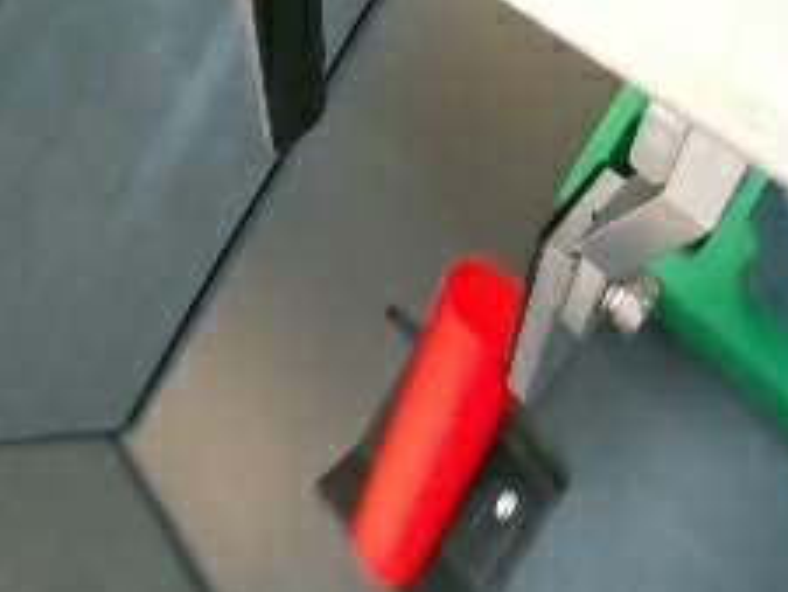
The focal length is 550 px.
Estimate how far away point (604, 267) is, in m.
0.102
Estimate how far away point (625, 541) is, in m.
0.323
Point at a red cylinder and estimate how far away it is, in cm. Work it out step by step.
Position in the image: (457, 397)
Endpoints: (398, 409), (489, 445)
Apparent size = √((489 - 398)² + (445 - 409)²) = 98 px
Physical size ≈ 4.8 cm
Depth = focal length · physical size / apparent size = 550 · 4.8 / 98 = 26.9 cm
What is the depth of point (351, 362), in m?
0.402
